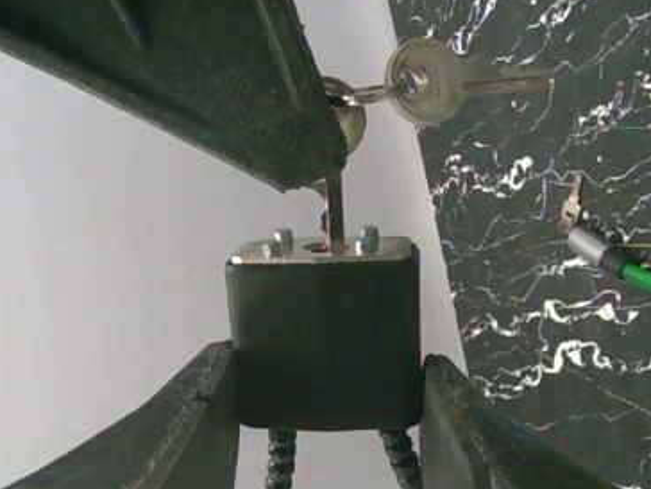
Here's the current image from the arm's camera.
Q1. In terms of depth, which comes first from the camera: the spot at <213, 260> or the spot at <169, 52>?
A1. The spot at <169, 52>.

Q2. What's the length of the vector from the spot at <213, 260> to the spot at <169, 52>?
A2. 699 mm.

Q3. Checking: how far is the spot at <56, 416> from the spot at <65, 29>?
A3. 676 mm.

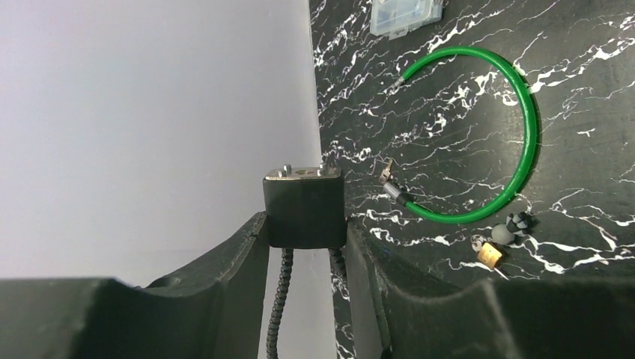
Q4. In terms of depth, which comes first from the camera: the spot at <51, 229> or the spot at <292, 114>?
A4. The spot at <51, 229>.

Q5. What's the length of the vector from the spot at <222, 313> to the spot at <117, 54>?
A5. 781 mm.

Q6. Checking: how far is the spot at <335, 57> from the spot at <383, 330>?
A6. 800 mm.

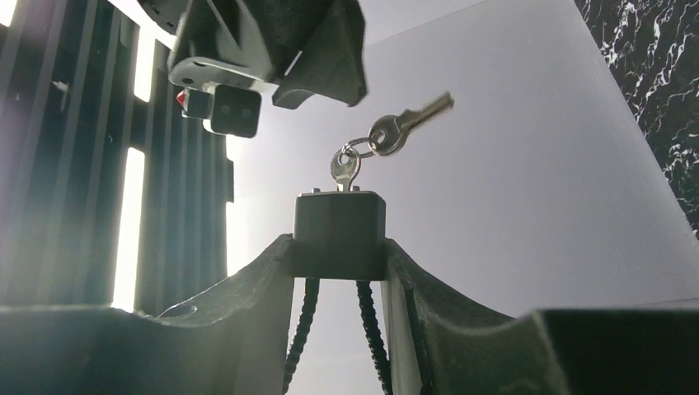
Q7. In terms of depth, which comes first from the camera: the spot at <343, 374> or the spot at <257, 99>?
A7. The spot at <257, 99>.

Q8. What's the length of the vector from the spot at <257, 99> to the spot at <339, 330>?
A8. 663 mm.

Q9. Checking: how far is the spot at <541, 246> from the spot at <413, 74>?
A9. 529 mm.

